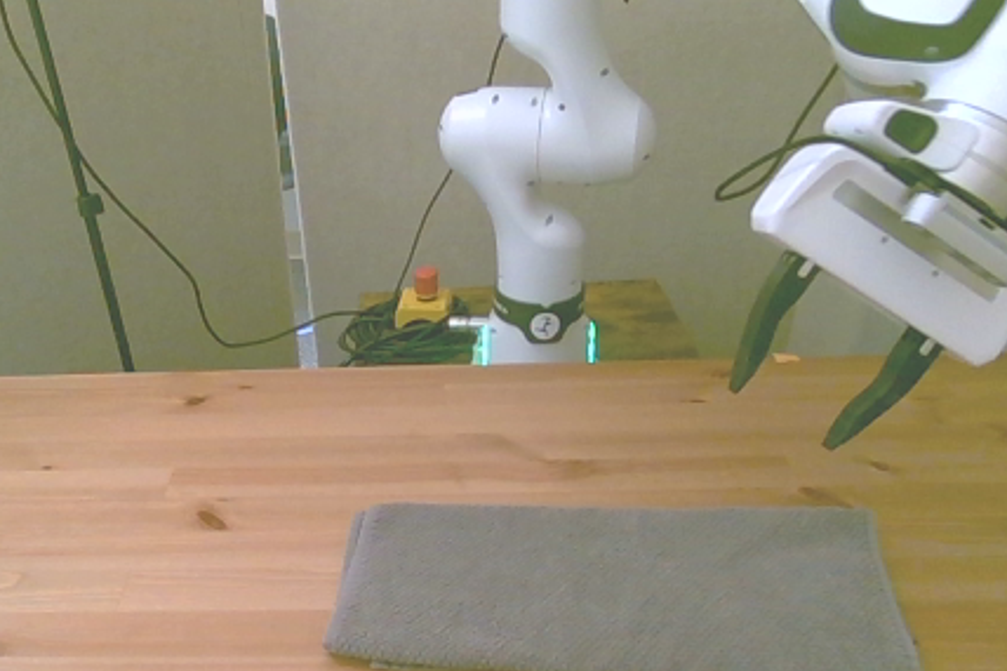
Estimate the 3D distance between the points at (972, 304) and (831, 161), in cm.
14.7
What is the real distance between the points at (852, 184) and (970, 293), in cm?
11.4
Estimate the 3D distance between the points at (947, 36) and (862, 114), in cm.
7.0
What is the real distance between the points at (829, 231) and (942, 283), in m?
0.089
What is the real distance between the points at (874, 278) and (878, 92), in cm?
14.8
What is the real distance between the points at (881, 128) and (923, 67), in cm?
6.8
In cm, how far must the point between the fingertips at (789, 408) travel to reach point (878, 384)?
6.1
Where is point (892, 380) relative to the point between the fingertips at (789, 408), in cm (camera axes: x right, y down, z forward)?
6.6, -1.9, -1.5
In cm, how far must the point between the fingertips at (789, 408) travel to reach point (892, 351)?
8.0
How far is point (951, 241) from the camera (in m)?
0.620
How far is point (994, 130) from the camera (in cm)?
57.5
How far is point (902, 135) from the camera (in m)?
0.582
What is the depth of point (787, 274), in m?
0.632
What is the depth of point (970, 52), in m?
0.587
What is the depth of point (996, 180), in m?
0.581
